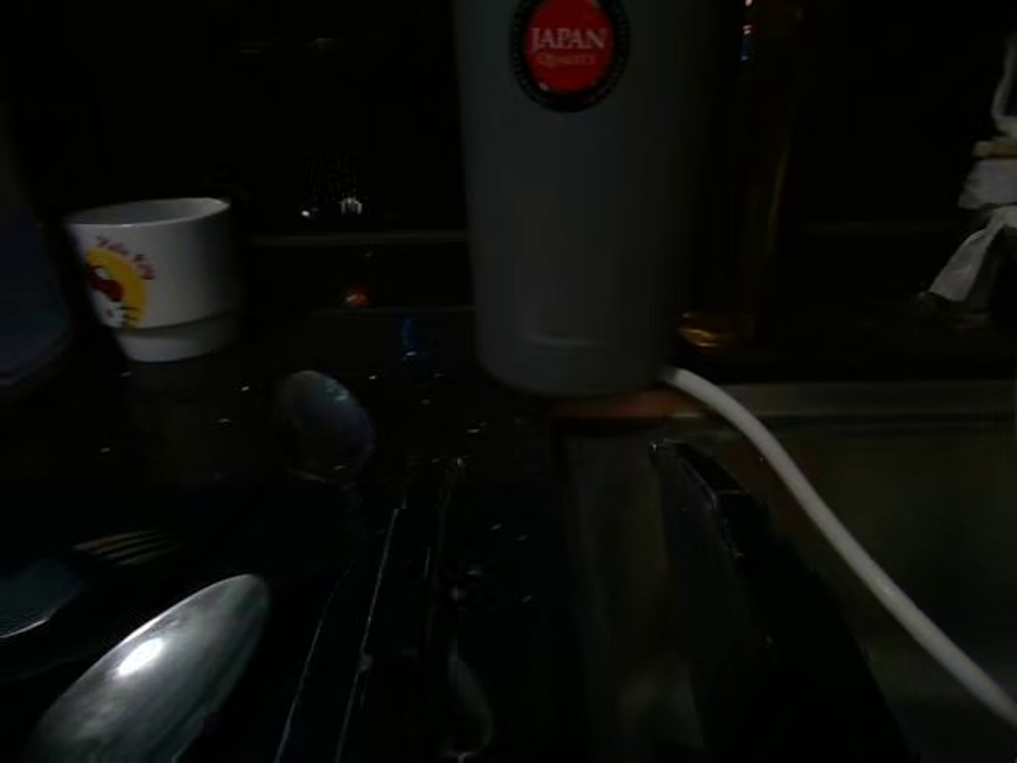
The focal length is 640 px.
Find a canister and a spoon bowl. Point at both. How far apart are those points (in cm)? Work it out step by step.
Canister: pixel (580, 193), depth: about 27.5 cm
Spoon bowl: pixel (151, 677), depth: about 15.1 cm
Offset in the image plane: about 18.8 cm
Depth offset = 27.5 - 15.1 = 12.4 cm
Distance = sqrt(offset in the image plane^2 + depth offset^2) = sqrt(18.8^2 + 12.4^2) = 22.5 cm
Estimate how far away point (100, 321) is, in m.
0.372
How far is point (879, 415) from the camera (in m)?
0.346
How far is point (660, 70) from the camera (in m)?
0.255
